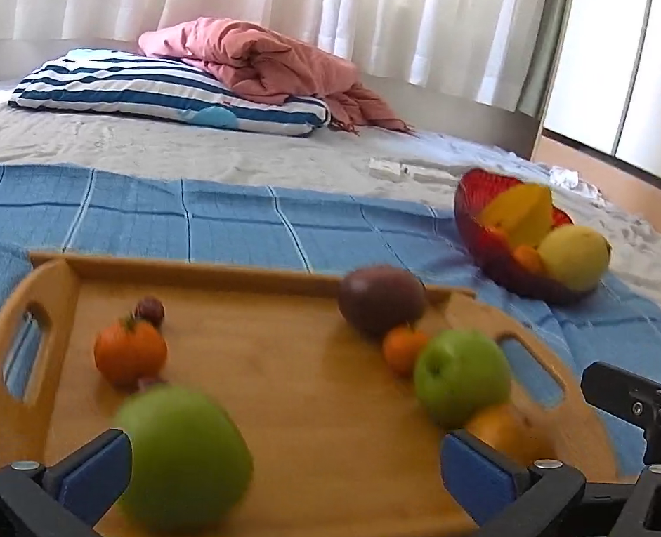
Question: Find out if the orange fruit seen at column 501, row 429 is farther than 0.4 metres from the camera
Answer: no

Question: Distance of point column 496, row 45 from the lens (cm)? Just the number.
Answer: 175.2

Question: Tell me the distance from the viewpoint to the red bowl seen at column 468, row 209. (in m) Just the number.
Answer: 0.598

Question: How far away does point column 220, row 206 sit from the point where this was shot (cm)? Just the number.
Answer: 58.3

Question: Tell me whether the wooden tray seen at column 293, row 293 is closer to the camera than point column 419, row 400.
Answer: no

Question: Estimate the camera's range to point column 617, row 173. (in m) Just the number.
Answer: 1.393

